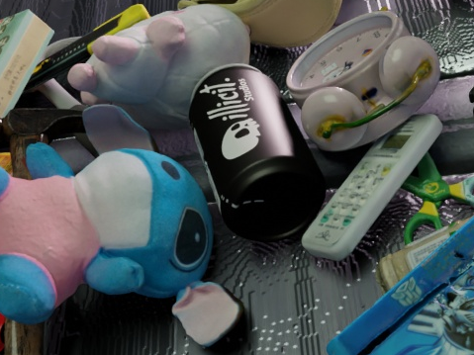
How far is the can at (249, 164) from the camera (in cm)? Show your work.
Endpoints: (227, 65), (287, 238)
Physical size ~ 14.3 cm
Apparent size = sqrt((287 - 227)**2 + (238 - 65)**2) = 183 px
Focal length ~ 910 px
Distance from the camera = focal length * physical size / apparent size = 910 * 14.3 / 183 = 71.1 cm
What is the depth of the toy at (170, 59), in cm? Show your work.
Endpoints: (67, 77), (249, 33)
Physical size ~ 16.0 cm
Apparent size = sqrt((249 - 67)**2 + (77 - 33)**2) = 187 px
Distance from the camera = focal length * physical size / apparent size = 910 * 16.0 / 187 = 77.9 cm
